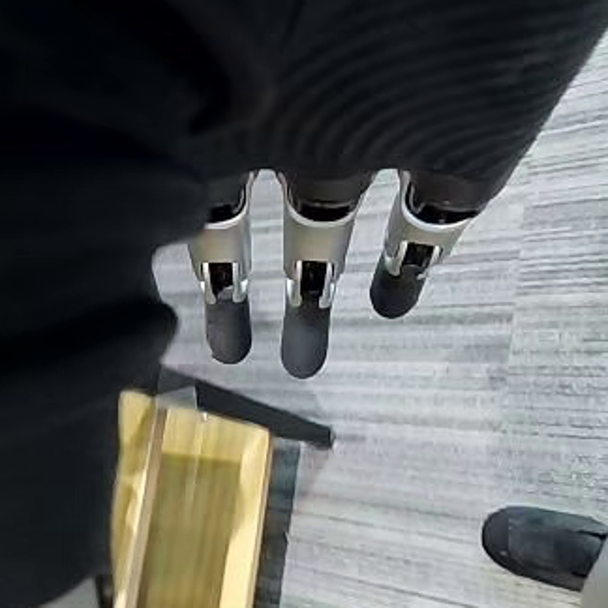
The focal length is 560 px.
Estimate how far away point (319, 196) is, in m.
0.11
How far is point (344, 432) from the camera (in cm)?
64.5
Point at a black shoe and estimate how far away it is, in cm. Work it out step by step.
Pixel: (548, 547)
Endpoints: (533, 578), (550, 511)
Size in pixels = √((550 − 533)² + (578 − 511)²) = 69 px
Real size ≈ 6.2 cm
Depth = focal length × real size ÷ size in pixels = 560 × 6.2 ÷ 69 = 50.3 cm
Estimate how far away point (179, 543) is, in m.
0.60
